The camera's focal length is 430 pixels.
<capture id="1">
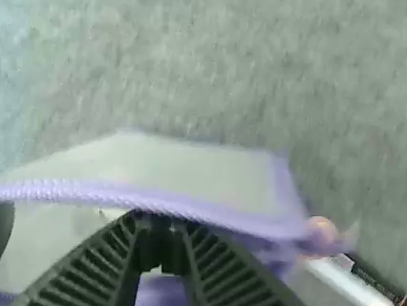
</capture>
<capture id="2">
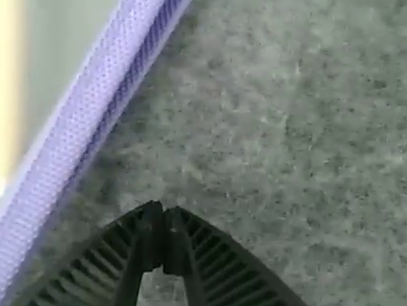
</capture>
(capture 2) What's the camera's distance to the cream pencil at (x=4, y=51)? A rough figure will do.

133 mm

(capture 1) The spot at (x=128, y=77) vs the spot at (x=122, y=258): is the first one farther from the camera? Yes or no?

Yes

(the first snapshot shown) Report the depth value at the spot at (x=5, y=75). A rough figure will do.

348 mm

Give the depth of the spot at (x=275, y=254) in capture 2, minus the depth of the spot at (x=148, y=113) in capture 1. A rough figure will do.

-186 mm

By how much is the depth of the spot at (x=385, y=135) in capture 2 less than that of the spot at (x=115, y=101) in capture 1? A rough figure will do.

187 mm

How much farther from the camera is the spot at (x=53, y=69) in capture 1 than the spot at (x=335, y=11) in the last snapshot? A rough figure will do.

197 mm

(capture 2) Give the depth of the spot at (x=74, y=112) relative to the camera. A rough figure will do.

122 mm

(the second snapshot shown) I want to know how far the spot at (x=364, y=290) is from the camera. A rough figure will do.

137 mm

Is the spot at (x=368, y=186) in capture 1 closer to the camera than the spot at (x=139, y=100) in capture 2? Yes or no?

No

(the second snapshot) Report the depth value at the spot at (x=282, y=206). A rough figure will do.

139 mm

